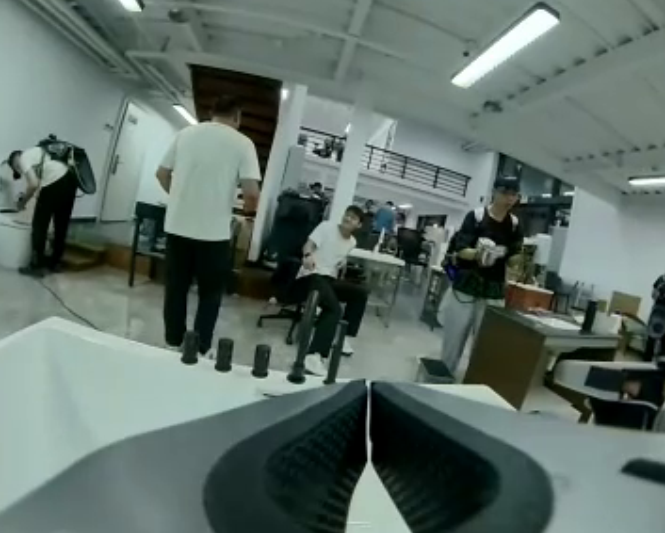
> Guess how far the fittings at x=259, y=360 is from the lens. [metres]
Around 0.784 metres
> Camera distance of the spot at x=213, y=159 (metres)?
Around 1.488 metres
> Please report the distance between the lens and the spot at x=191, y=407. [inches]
Around 24.2 inches
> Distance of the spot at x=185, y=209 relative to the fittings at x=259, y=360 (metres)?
Around 1.149 metres
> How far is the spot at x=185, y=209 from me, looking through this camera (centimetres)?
Around 154.2 centimetres
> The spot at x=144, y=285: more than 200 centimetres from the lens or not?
Yes
